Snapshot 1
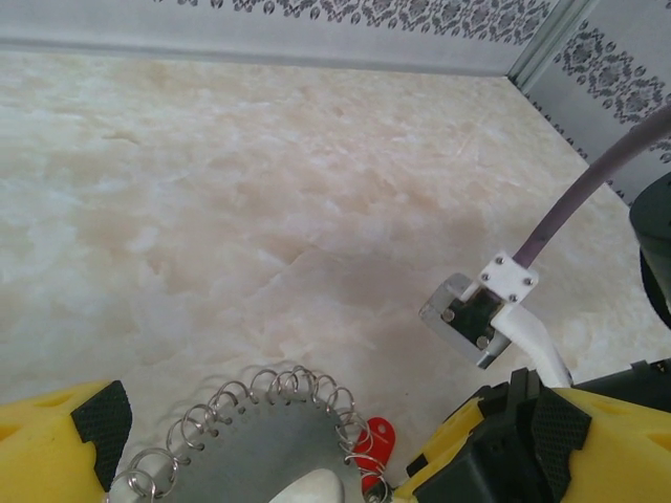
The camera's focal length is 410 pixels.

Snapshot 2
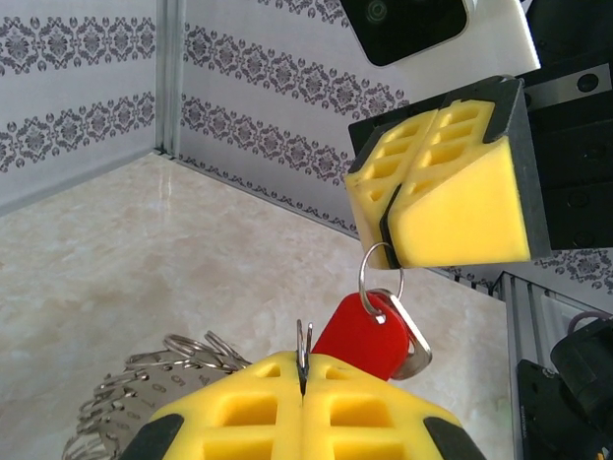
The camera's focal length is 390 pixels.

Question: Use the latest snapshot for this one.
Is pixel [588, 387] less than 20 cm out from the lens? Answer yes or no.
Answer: No

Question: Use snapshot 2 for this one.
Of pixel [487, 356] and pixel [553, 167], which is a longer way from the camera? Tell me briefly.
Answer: Pixel [487, 356] lies farther out.

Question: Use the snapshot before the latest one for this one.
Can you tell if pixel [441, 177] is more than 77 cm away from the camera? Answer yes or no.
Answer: No

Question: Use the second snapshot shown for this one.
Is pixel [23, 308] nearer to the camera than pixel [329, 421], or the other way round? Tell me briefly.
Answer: Pixel [329, 421] is closer.

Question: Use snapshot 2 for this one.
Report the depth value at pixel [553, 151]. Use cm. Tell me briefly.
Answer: I'd say 14.1 cm.

